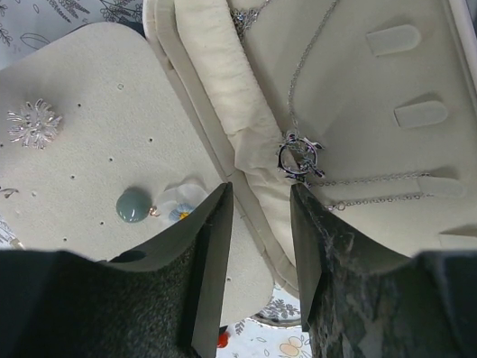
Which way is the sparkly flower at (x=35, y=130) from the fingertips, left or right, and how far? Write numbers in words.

Left: four inches

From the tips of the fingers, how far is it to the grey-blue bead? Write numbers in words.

Two inches

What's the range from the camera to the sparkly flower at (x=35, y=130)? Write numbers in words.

Six inches

